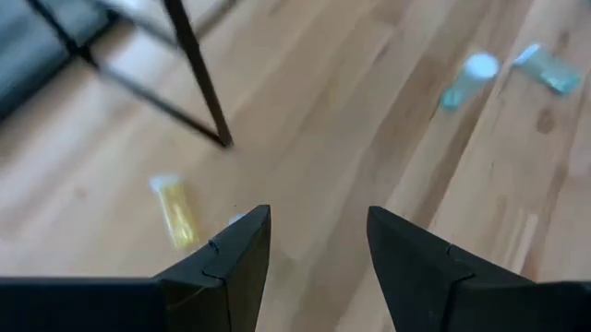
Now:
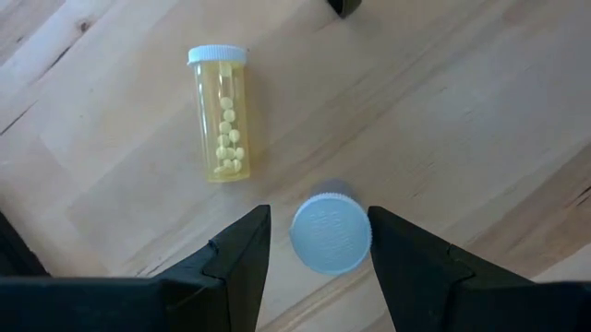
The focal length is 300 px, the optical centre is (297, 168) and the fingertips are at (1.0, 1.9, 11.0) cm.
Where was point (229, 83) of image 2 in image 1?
[177, 198]
